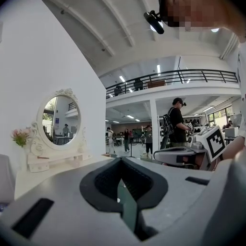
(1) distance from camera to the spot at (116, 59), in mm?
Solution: 3628 millimetres
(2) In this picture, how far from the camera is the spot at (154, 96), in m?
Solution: 2.757 metres
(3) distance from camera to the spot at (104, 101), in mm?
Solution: 1466 millimetres
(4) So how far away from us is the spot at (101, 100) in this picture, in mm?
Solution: 1370 millimetres
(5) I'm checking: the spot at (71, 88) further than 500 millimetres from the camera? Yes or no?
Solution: yes
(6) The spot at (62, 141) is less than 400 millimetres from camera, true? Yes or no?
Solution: no
